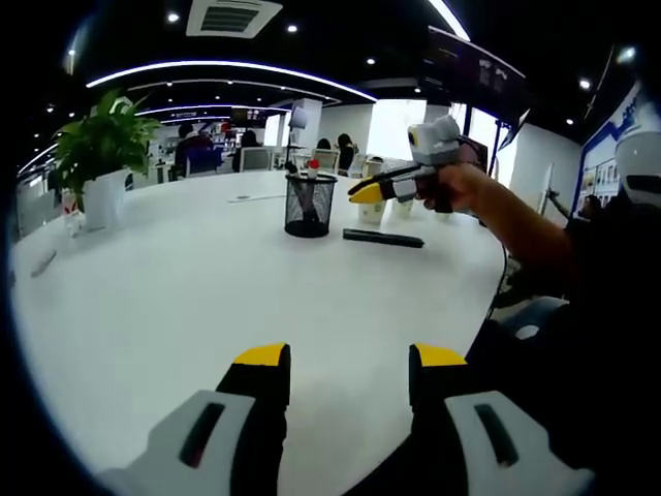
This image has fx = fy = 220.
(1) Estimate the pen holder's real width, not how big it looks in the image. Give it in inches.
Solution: 3
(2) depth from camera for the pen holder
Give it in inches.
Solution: 13
